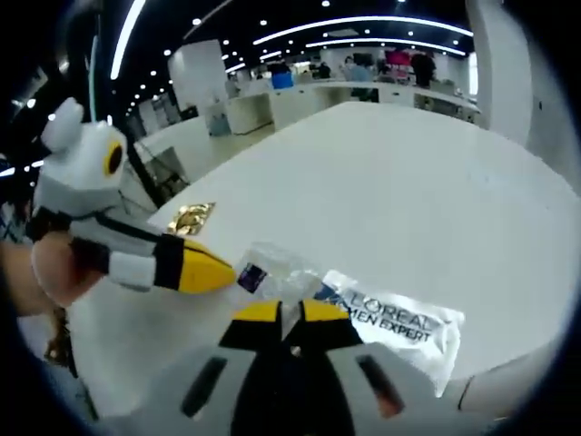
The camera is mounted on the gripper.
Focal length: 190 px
Between the surface at <372, 161> and the surface at <408, 112>, the one that comes first in depth is the surface at <372, 161>.
Relative to the camera, the surface at <309, 153> sits at a depth of 13 in.
In terms of distance to the camera, between the surface at <212, 84> and the surface at <359, 133> the larger belongs to the surface at <212, 84>.
Seen from the camera, of the surface at <143, 254> and the surface at <193, 190> the further one is the surface at <193, 190>.
The surface at <359, 133> lies at a distance from the surface at <143, 254> of about 17 in.
Going straight from the surface at <212, 84> to the surface at <193, 190> covers 165 in.
Going straight from the surface at <309, 153> to the surface at <372, 161> covers 4 in.
